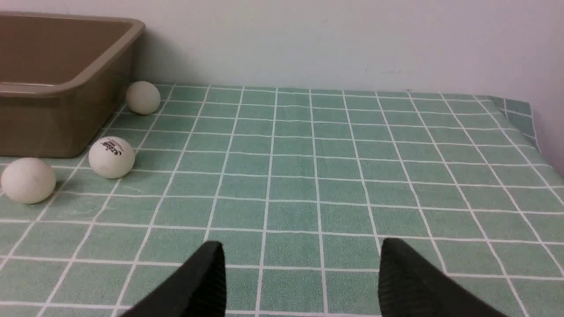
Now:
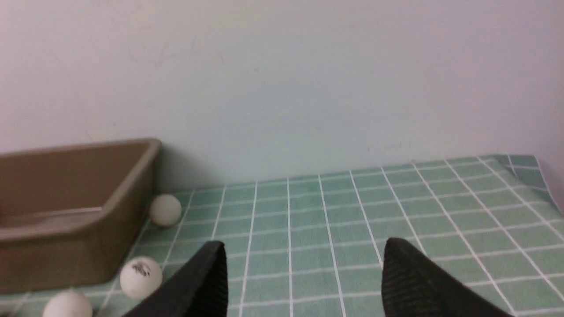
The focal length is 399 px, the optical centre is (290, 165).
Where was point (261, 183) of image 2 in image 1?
[248, 88]
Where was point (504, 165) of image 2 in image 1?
[499, 108]
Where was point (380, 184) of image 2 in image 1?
[373, 108]
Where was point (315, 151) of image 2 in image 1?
[310, 63]
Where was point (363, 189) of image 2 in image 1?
[354, 110]
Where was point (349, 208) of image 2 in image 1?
[338, 127]
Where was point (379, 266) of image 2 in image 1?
[360, 182]
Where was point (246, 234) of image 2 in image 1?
[228, 135]
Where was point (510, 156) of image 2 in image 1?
[505, 100]
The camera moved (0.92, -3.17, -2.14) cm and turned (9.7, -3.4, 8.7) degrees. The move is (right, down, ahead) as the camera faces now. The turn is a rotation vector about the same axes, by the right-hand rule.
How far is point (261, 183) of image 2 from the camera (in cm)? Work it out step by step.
In image 1: (248, 88)
Lens distortion: small
With the camera's turn undone = (248, 88) rotated by (-9.7, 3.4, -8.7) degrees = (266, 162)
Parallax in y = 162 − 183 = -21 px
Pixels from centre = 162 − 165 = -3 px
Depth = (focal length × move down − pixels from centre × move ahead) ÷ parallax = (399 × (-3.17) − (-3) × (-2.14)) ÷ (-21) = (-1264.83 − 6.42) ÷ (-21) = -1271.25 ÷ (-21) = 60.5 cm
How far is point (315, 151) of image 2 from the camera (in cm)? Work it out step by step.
In image 1: (310, 63)
Lens distortion: small
With the camera's turn undone = (310, 63) rotated by (-9.7, 3.4, -8.7) degrees = (323, 129)
Parallax in y = 129 − 151 = -22 px
Pixels from centre = 129 − 165 = -36 px
Depth = (focal length × move down − pixels from centre × move ahead) ÷ parallax = (399 × (-3.17) − (-36) × (-2.14)) ÷ (-22) = (-1264.83 − 77.04) ÷ (-22) = -1341.87 ÷ (-22) = 61.0 cm
